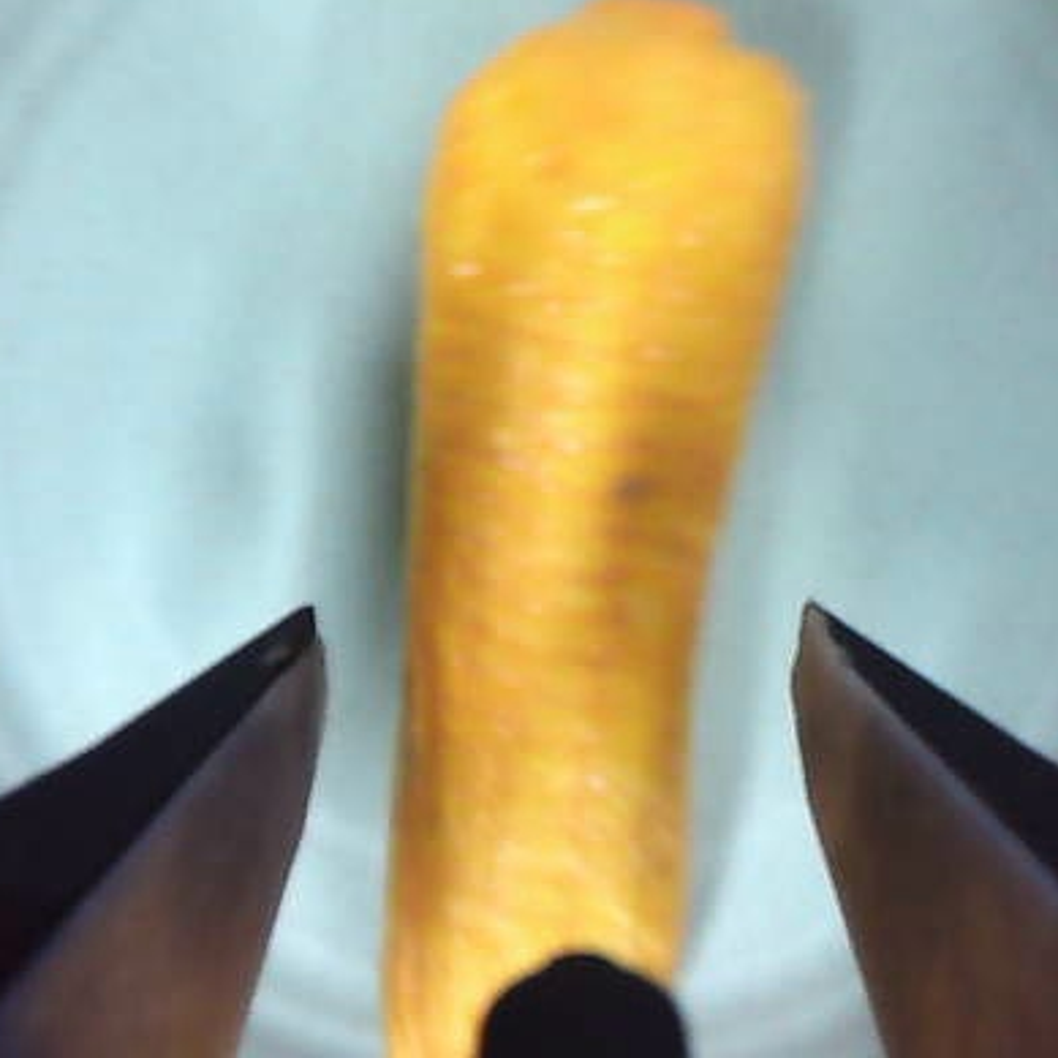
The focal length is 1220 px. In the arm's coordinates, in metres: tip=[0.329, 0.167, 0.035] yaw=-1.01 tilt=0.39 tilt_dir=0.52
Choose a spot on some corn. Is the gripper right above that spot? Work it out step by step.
Corn: pixel (580, 542)
Where the gripper would land: (561, 638)
Error right in the image ≈ 0.002 m
Error up in the image ≈ 0.012 m
Image right, in the arm's axes = (cos(yaw), sin(yaw)) = (cos(-1.01), sin(-1.01)) = (0.532, -0.847)
Image up, in the arm's axes = (-sin(yaw), cos(yaw)) = (0.847, 0.532)
Move = error right × image right + error up × image up = 0.002 × (0.532, -0.847) + 0.012 × (0.847, 0.532) = (0.011, 0.005) m
Target = tip + move = (0.329, 0.167) + (0.011, 0.005) = (0.340, 0.172) m
Length of the move = √(0.011² + 0.005²) = 0.012 m
Lined up (within 0.02 m)? 0.012 < 0.02, so yes
